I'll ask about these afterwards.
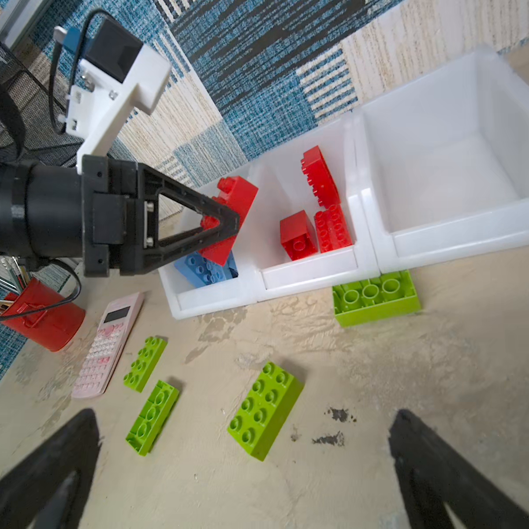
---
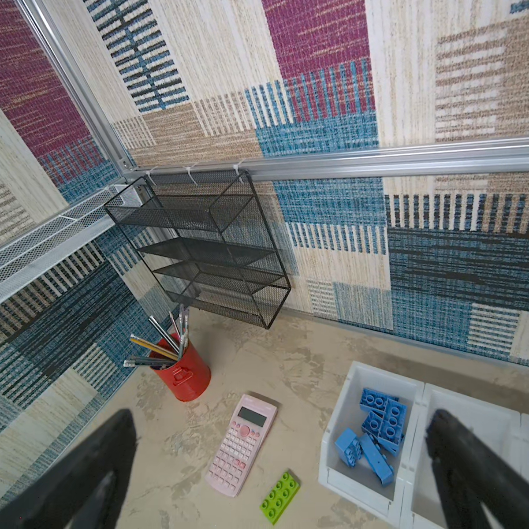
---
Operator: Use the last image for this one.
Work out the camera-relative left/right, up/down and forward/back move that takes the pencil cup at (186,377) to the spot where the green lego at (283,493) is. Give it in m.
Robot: 0.206 meters to the right; 0.117 meters down; 0.155 meters back
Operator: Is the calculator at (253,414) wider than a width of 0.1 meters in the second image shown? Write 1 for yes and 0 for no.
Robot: 0
